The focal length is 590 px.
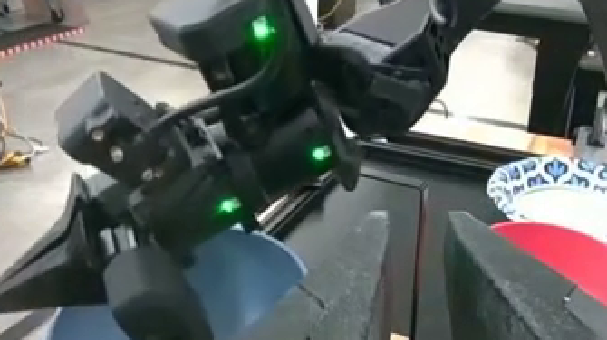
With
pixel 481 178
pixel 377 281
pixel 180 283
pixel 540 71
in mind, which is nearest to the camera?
pixel 377 281

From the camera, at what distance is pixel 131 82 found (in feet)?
12.009

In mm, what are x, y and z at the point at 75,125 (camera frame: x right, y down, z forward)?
(-107, -21, 289)

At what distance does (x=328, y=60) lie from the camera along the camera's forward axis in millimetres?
331

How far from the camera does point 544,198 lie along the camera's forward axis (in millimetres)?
688

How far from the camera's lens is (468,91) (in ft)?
11.395

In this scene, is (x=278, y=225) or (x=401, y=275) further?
(x=278, y=225)

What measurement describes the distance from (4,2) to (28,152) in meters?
2.592

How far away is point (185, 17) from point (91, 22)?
197.91 inches

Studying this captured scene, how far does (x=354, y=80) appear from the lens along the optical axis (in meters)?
0.328

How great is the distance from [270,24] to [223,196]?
0.097 meters

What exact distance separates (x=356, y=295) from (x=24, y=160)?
2.970 m

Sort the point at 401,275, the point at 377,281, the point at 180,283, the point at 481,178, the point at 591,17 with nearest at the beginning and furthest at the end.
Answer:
1. the point at 377,281
2. the point at 180,283
3. the point at 591,17
4. the point at 401,275
5. the point at 481,178

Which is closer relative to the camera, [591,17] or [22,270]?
[22,270]

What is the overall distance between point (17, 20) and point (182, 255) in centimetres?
515.0

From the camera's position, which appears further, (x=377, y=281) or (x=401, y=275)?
(x=401, y=275)

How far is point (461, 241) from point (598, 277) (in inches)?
18.79

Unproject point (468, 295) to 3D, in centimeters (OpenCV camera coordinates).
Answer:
(2.5, 1.9, 8.7)

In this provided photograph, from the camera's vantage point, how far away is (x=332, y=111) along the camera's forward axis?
13.32 inches

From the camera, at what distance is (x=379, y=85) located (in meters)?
0.333

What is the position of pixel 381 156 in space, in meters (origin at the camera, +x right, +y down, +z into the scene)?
(0.111, -0.020, 0.820)

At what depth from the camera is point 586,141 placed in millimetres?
811

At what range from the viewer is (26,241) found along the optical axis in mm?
2186
